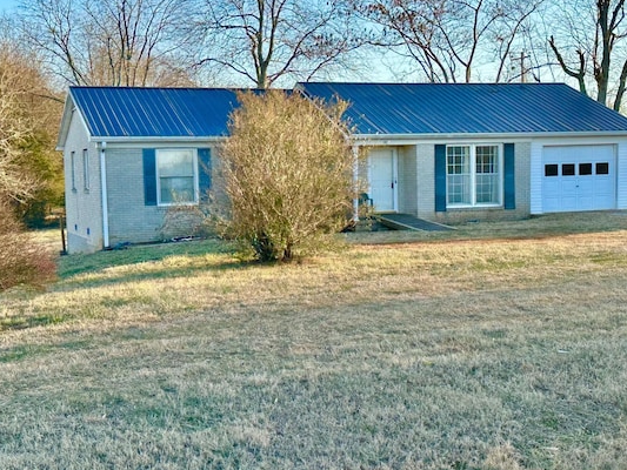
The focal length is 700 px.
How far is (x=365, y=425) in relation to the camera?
14.6 ft

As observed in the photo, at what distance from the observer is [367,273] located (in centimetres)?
1110

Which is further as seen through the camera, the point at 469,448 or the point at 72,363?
the point at 72,363

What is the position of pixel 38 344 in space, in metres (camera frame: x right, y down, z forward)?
(-2.80, 1.12, 7.03)

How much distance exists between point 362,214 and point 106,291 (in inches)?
185

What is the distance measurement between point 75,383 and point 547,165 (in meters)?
18.0

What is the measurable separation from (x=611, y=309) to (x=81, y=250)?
1595 cm

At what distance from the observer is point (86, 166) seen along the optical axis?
1884 cm

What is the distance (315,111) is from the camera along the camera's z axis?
12.2 m

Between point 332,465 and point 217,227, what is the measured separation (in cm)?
809

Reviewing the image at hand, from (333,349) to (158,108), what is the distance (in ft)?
45.3

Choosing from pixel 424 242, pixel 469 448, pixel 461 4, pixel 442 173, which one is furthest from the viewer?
pixel 461 4

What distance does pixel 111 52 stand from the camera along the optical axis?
37093mm

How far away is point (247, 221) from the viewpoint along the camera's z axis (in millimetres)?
11411

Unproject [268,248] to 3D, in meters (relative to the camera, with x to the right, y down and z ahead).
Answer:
(-0.77, 0.23, 11.89)

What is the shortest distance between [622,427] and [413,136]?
15243 mm

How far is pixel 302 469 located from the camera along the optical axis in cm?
383

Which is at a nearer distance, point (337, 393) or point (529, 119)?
point (337, 393)

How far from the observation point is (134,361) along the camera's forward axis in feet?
20.4

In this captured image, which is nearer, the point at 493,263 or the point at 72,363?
the point at 72,363

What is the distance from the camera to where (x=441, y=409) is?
4699 millimetres

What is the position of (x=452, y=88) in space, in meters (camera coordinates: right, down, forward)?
(4.58, -4.83, 23.04)

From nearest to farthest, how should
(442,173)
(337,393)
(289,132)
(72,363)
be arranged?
(337,393) < (72,363) < (289,132) < (442,173)
